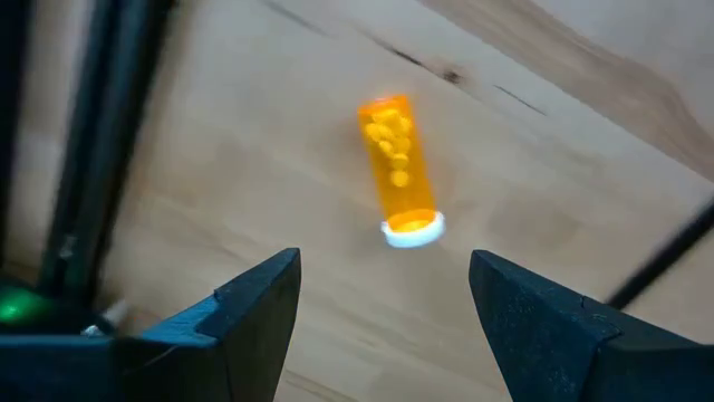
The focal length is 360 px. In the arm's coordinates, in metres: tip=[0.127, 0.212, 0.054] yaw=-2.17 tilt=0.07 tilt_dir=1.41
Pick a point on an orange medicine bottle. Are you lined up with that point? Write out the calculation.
Orange medicine bottle: at (396, 179)
Going straight down, the gripper lands at: (390, 197)
Error right in the picture ≈ 0.002 m
Error up in the picture ≈ 0.009 m
Picture right, in the arm's axes = (cos(yaw), sin(yaw)) = (cos(-2.17), sin(-2.17)) = (-0.564, -0.826)
Picture up, in the arm's axes = (-sin(yaw), cos(yaw)) = (0.826, -0.564)
Move = error right × picture right + error up × picture up = 0.002 × (-0.564, -0.826) + 0.009 × (0.826, -0.564) = (0.006, -0.007) m
New position = tip + move = (0.127, 0.212) + (0.006, -0.007) = (0.133, 0.205) m
Length of the move = √(0.006² + (-0.007)²) = 0.009 m
Lined up (within 0.02 m)? 0.009 < 0.02, so yes
